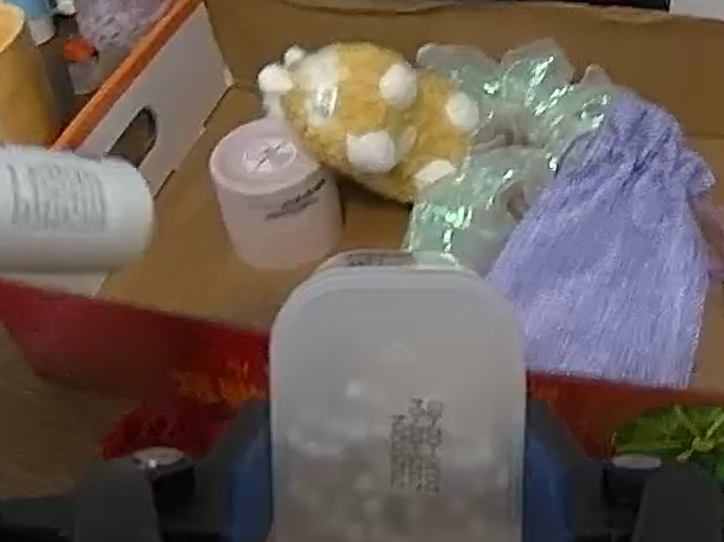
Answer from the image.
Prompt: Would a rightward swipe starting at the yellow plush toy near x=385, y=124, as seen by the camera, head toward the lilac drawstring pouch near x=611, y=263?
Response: yes

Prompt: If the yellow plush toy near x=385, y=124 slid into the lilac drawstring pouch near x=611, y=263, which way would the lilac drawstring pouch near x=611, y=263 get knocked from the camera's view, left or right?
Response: right

